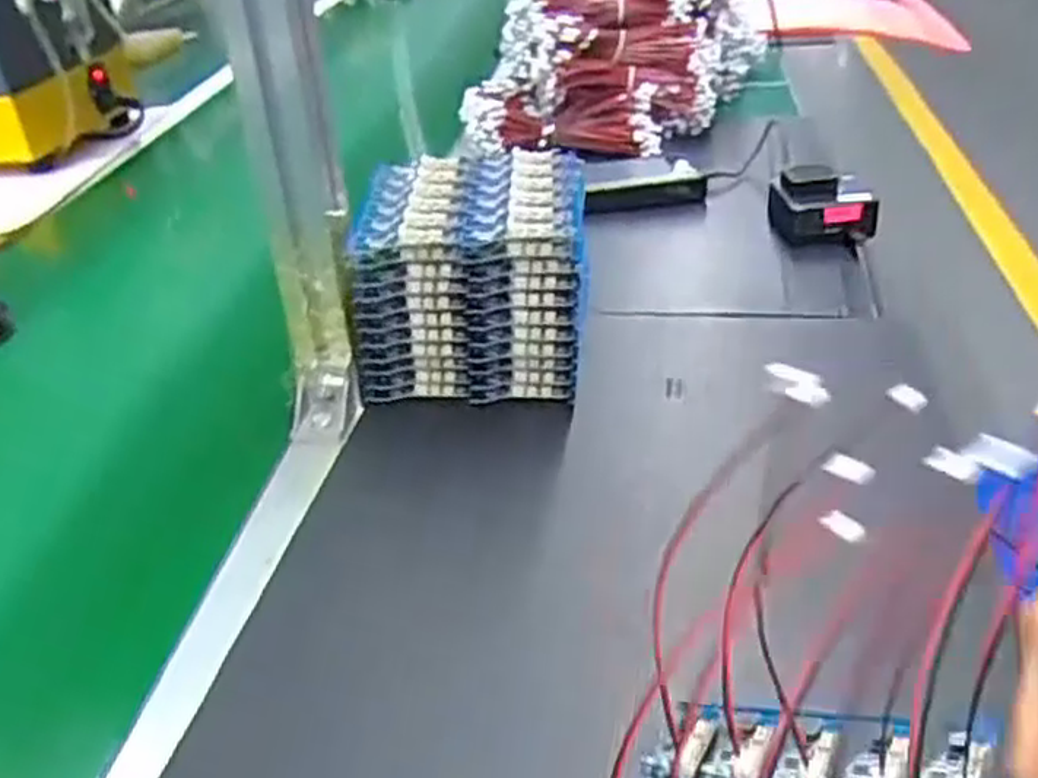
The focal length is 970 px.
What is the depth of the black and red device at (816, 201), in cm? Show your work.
Edge pixels: (767, 205), (879, 205)
Physical size ≈ 9.5 cm
Apparent size = 879 - 767 = 112 px
Distance from the camera = focal length · physical size / apparent size = 970 · 9.5 / 112 = 82.3 cm
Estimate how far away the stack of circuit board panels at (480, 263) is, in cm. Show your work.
Edge pixels: (475, 153), (476, 405)
Physical size ≈ 16.9 cm
Apparent size = √((476 - 475)² + (405 - 153)²) = 252 px
Distance from the camera = focal length · physical size / apparent size = 970 · 16.9 / 252 = 65.1 cm
